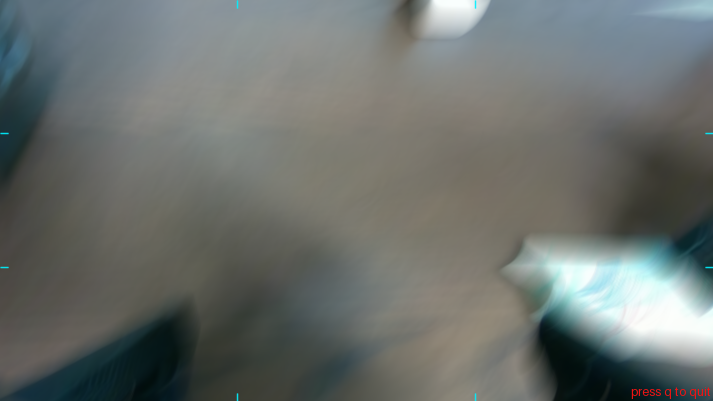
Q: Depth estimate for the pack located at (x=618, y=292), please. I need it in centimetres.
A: 22.4
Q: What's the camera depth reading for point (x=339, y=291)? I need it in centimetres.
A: 22.0
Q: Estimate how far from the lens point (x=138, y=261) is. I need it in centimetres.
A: 20.7
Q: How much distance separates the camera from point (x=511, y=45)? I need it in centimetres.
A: 46.2
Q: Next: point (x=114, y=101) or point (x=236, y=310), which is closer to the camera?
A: point (x=236, y=310)
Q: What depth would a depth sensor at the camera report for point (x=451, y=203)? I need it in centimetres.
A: 28.1
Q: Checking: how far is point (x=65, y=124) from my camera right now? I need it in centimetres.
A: 25.3
